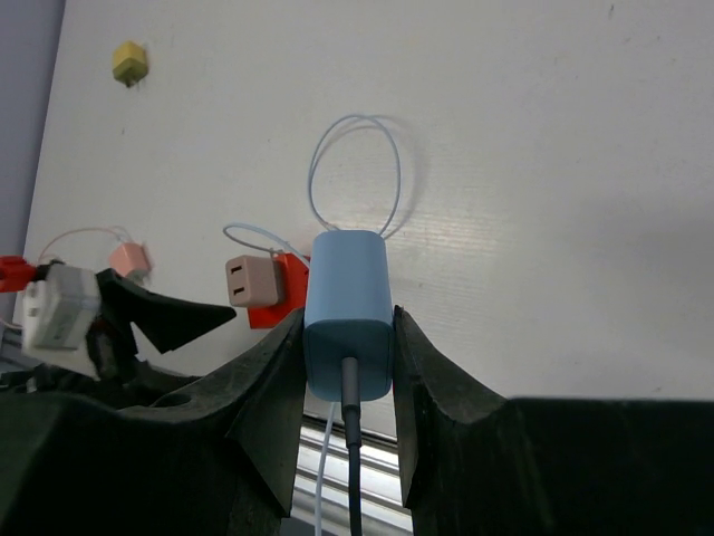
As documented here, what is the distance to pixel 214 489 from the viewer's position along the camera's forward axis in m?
0.063

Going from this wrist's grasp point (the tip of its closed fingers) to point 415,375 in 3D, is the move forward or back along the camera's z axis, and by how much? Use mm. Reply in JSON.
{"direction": "back", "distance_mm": 58}

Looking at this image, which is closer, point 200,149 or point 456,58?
point 456,58

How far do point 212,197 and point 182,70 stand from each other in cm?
19.3

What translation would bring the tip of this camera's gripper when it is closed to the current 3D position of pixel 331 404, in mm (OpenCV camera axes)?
(-27, 115, 271)

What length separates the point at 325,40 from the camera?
471mm

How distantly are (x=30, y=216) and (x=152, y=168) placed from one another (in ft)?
1.005

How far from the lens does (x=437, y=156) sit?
0.397 m

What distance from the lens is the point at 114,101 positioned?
64.3cm

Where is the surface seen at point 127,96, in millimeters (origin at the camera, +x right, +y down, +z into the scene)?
(-346, -245, 629)

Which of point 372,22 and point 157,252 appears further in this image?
point 157,252

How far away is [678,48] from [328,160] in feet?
1.000

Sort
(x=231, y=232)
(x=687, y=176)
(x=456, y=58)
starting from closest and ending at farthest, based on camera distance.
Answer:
(x=687, y=176), (x=456, y=58), (x=231, y=232)

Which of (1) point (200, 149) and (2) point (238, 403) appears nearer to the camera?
(2) point (238, 403)

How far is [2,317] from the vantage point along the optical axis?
70.7 cm

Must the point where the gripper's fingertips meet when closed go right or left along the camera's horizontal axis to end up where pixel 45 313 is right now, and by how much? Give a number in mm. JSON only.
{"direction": "left", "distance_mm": 186}

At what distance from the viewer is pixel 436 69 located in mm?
407

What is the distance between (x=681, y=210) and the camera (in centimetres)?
30.8

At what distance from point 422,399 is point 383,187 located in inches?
13.93

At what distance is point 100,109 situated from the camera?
65.8cm

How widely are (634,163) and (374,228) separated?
21.9 centimetres

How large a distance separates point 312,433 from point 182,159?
37.6cm

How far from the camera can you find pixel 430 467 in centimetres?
7.1

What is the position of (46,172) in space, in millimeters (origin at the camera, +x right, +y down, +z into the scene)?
(-526, -154, 713)

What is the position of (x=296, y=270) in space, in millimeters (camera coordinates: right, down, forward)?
(-62, 4, 389)

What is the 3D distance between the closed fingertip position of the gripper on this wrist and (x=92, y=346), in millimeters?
246

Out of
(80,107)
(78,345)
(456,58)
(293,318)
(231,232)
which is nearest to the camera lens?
(293,318)
